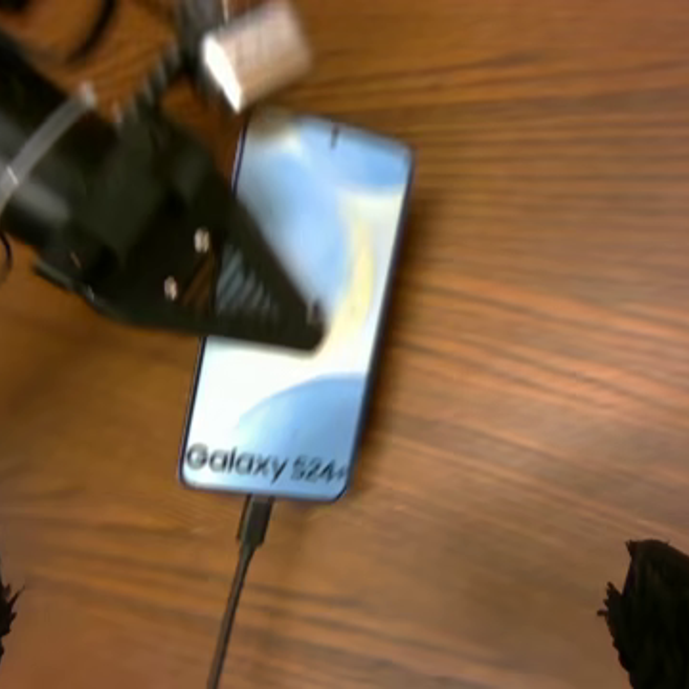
Prompt: In image space from the wrist cam, does the gripper go up or down toward the phone seen at 324,173?
Response: Should be up.

Prompt: Where does the phone seen at 324,173 sit laterally compared with the fingertips (millimeters)?
Response: Something like 2 mm left.

Prompt: How far does the TCP still need to travel forward to reach the level of the phone seen at 324,173 (millimeters)?
Response: Estimated 180 mm.

